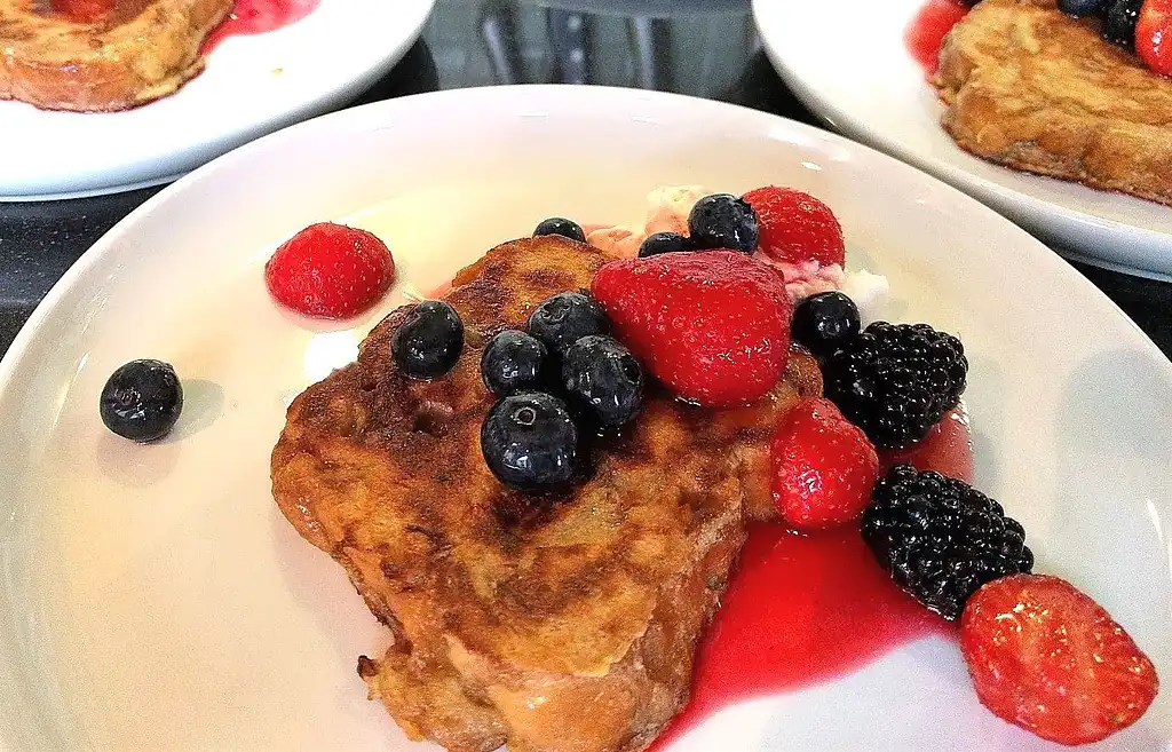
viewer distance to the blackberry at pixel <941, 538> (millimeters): 219
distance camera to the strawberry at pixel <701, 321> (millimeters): 223
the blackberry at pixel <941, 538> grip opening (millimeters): 21
